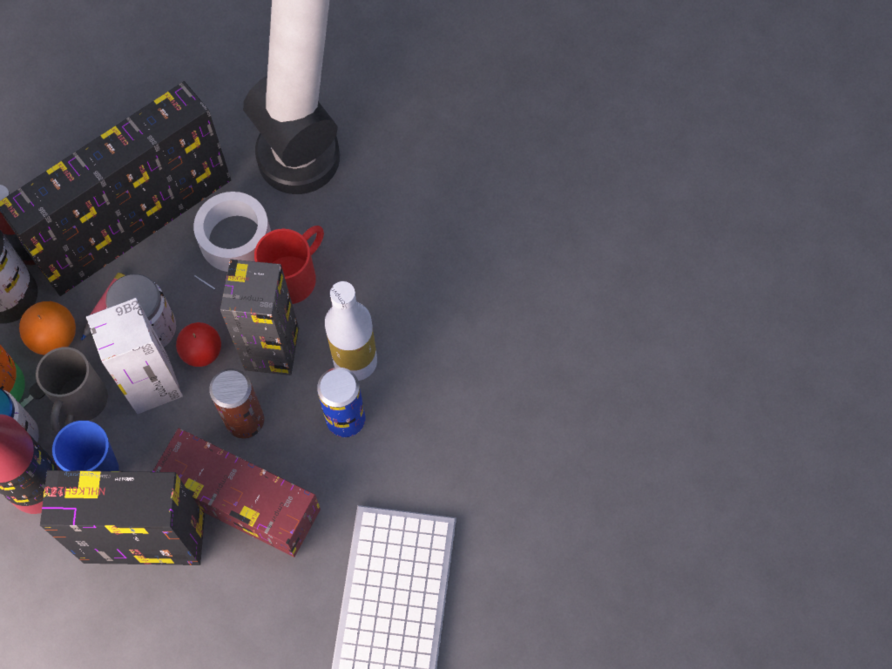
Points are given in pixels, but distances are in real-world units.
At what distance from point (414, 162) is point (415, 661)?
71.8 centimetres

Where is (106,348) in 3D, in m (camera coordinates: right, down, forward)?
(-0.414, 0.018, 1.668)

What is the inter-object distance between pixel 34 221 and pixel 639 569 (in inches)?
35.22

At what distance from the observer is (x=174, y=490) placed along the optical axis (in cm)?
160.3

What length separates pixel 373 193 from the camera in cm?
197.1

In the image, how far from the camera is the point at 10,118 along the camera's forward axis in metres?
2.02

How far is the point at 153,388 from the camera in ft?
5.88

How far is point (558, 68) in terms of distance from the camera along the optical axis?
2048 millimetres

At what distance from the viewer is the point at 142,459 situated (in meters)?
1.82

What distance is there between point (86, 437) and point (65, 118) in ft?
1.73

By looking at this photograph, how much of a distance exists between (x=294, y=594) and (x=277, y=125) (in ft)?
2.05

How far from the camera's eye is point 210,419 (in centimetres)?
184.4

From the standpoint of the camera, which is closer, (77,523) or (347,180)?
(77,523)

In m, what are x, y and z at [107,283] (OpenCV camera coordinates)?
(-0.476, -0.072, 1.920)

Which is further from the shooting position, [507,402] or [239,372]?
[507,402]

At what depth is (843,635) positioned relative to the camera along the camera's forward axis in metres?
1.73

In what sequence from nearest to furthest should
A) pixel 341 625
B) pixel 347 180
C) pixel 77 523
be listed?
pixel 77 523
pixel 341 625
pixel 347 180
